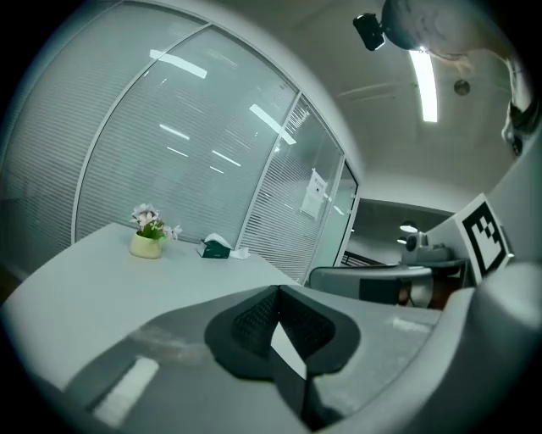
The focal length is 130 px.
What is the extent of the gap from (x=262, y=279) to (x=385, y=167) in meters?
2.911

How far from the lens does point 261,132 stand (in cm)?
84.0

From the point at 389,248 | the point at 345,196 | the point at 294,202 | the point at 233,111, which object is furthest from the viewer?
the point at 389,248

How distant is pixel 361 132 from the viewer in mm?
1920

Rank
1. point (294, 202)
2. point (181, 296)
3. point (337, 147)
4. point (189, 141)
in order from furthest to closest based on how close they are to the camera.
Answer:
point (337, 147), point (294, 202), point (189, 141), point (181, 296)

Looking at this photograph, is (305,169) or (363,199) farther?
(363,199)

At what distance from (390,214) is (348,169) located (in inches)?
111.61

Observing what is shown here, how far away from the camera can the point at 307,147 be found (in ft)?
3.753

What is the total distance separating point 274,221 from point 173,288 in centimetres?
85.7

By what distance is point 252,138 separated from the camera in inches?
32.00

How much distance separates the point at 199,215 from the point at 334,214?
165.6 cm

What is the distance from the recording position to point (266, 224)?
1019mm

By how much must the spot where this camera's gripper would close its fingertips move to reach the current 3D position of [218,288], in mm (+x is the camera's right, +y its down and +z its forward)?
(-195, 185, 280)

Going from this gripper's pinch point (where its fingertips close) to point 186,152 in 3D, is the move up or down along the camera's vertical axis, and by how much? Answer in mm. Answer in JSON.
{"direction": "up", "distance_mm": 435}

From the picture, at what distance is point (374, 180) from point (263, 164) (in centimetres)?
235.4

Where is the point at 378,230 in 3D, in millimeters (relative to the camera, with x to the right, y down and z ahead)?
(3285, 359, 3314)

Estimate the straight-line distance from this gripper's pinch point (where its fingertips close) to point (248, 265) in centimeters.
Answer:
63.7

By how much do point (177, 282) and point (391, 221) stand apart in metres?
4.778

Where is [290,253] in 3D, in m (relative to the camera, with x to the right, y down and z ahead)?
(0.178, 0.342, 1.269)

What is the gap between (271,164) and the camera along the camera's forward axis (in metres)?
0.942

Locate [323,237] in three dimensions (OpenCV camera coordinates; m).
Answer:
(0.656, 0.243, 1.617)

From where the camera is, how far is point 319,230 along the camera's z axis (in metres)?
1.529

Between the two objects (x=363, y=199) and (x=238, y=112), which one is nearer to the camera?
(x=238, y=112)

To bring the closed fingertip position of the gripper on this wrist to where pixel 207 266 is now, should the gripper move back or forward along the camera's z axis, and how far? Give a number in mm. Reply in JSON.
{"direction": "forward", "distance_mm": 402}

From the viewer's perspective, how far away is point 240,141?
767mm

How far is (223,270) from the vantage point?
530mm
